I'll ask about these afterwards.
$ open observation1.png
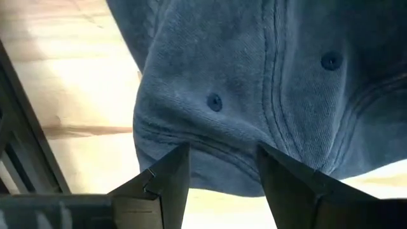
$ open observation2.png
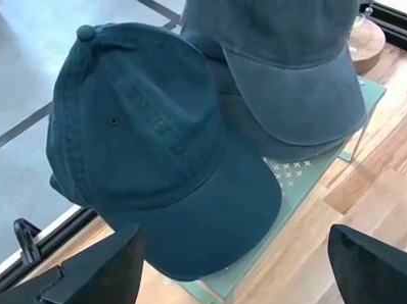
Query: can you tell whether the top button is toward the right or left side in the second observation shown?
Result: Left
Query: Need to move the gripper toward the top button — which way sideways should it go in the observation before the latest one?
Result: Right
